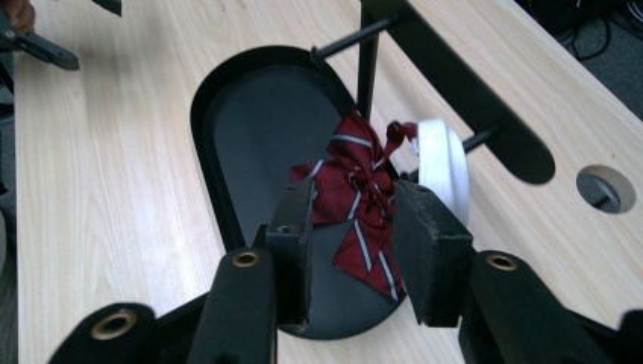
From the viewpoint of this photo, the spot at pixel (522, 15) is 402 millimeters away.
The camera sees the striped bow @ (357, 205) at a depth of 295 millimeters.
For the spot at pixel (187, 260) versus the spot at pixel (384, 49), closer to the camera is the spot at pixel (187, 260).
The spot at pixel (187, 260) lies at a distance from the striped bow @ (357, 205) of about 158 millimeters.
